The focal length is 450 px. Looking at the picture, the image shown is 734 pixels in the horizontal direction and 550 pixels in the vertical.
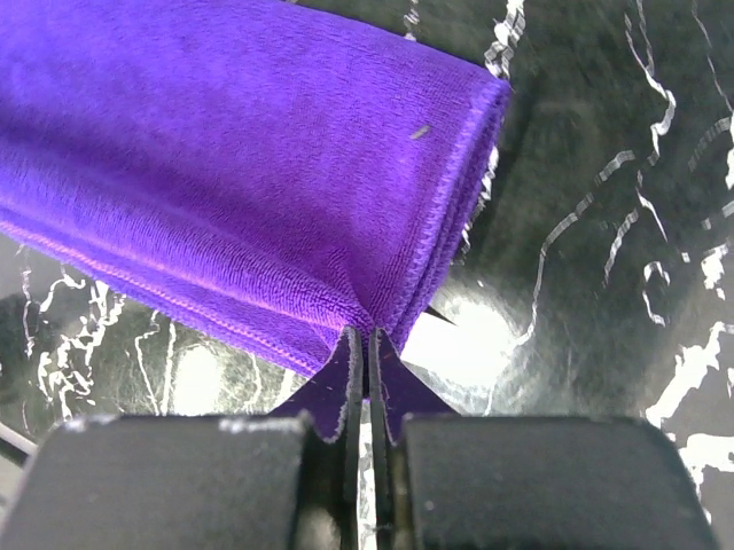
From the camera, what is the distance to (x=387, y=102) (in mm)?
159

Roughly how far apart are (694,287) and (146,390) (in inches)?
11.41

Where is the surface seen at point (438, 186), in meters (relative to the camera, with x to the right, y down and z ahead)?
(0.023, -0.032, 0.152)

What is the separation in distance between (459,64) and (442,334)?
0.108 metres

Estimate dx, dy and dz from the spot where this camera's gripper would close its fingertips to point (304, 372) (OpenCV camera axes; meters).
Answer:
(-0.023, 0.015, 0.015)

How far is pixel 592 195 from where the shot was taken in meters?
0.162

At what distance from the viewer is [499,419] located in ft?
0.111

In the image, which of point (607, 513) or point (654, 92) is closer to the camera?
point (607, 513)

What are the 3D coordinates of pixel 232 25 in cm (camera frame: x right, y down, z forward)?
(-5.6, -10.1, 17.7)

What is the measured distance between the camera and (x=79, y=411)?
309 mm

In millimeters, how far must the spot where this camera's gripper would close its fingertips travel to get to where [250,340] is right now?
46

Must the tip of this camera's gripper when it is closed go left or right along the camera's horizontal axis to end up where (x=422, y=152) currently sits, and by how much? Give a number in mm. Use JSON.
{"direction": "right", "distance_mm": 19}

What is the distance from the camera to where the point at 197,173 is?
18.5cm

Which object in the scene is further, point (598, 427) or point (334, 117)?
point (334, 117)

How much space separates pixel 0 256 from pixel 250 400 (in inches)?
7.76

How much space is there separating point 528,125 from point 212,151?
0.124 metres

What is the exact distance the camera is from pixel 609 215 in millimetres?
162

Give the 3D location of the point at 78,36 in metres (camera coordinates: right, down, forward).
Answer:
(-0.134, -0.111, 0.203)

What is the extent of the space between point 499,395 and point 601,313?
56mm

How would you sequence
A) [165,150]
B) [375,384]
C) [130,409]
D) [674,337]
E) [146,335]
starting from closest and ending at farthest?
[375,384]
[674,337]
[165,150]
[146,335]
[130,409]

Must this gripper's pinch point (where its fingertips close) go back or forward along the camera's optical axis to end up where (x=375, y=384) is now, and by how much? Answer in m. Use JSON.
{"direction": "back", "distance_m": 0.052}

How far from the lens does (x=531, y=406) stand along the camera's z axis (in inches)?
7.62

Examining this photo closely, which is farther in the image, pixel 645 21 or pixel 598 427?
pixel 645 21

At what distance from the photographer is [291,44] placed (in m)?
0.169

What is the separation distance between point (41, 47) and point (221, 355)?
0.173m

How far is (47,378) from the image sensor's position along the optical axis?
31.1 cm

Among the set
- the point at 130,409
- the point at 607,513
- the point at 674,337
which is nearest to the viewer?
the point at 607,513
